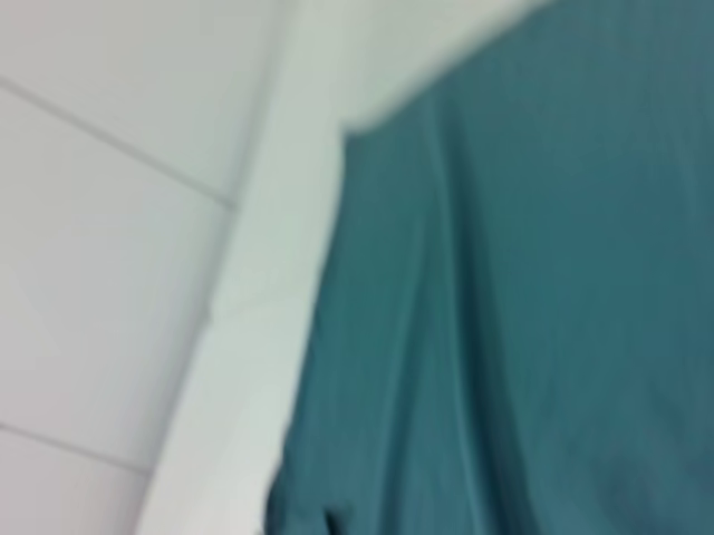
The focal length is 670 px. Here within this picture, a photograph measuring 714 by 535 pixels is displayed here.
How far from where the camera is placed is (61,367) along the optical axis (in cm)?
82.7

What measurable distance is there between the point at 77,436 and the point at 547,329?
26.67 inches

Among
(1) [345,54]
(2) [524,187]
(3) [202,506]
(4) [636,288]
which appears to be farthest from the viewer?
(1) [345,54]

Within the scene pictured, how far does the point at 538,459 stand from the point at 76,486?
695 mm

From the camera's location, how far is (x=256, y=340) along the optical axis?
691 mm

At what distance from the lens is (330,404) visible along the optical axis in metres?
0.512

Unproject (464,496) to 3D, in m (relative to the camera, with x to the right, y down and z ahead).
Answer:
(0.054, 0.121, 0.366)

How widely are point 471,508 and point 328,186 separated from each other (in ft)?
1.306

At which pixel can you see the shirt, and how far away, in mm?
(524, 290), 388 mm

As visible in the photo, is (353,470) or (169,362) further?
(169,362)

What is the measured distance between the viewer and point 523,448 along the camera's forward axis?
0.344 metres

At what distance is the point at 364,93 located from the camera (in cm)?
68.9

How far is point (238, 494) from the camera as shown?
0.598m

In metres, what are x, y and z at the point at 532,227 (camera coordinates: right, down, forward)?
(0.101, -0.026, 0.404)

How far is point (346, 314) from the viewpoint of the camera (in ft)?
1.776

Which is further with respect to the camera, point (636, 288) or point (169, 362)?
point (169, 362)

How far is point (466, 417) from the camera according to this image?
37.3 cm

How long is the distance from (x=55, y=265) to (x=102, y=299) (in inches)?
2.62
